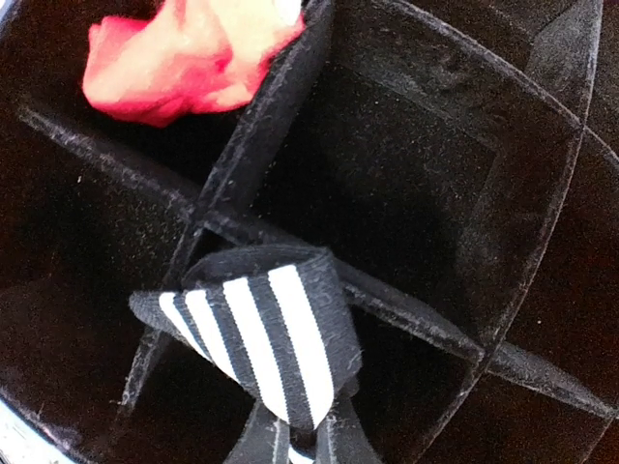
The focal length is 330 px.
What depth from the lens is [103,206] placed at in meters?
0.129

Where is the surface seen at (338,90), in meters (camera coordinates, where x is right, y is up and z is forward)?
(0.015, 0.055, 0.122)

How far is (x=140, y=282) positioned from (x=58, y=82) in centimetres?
8.9

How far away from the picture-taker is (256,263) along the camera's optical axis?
0.202 ft

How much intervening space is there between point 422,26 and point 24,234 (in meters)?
0.171

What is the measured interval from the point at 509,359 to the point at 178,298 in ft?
0.306

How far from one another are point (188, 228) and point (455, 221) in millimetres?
100

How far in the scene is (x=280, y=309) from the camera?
0.175 feet

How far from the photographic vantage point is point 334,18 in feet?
0.301

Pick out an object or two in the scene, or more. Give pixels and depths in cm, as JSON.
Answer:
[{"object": "red sock", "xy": [184, 58], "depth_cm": 8.5}]

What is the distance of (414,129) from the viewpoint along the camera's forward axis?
0.398ft

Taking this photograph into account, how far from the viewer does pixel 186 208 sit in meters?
0.076

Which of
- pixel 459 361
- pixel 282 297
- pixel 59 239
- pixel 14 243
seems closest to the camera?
pixel 282 297

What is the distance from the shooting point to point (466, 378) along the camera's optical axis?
76 millimetres

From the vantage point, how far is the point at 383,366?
0.123 m

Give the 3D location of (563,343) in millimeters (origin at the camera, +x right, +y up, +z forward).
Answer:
(127, -54, 119)

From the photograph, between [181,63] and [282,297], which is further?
[181,63]

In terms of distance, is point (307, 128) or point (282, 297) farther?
point (307, 128)
